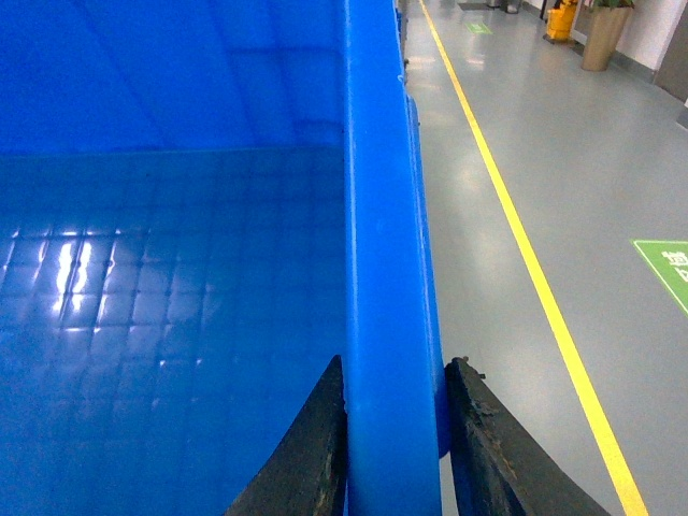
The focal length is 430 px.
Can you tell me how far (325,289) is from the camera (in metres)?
0.26

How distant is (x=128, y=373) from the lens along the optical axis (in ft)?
0.78

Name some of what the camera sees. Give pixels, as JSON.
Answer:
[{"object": "green floor sign", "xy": [664, 269]}]

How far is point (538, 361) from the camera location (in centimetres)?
136.9

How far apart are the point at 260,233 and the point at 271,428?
11.6 centimetres

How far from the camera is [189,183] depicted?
0.29 metres

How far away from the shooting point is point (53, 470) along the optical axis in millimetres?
220

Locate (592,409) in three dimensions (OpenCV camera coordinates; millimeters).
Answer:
(696, 411, 1239)

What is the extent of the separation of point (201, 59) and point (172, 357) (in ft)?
0.53

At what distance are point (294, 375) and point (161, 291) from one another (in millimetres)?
96

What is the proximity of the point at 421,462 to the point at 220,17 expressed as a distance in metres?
0.21

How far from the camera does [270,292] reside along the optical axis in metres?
0.26

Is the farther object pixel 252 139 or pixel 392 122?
pixel 252 139

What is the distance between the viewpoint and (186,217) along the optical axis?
279mm

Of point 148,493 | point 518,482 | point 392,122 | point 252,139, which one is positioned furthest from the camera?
point 252,139

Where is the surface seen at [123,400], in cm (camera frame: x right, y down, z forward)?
(-12.3, 7.2, 23.3)

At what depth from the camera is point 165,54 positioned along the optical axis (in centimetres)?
22.3

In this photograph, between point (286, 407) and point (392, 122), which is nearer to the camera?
point (392, 122)
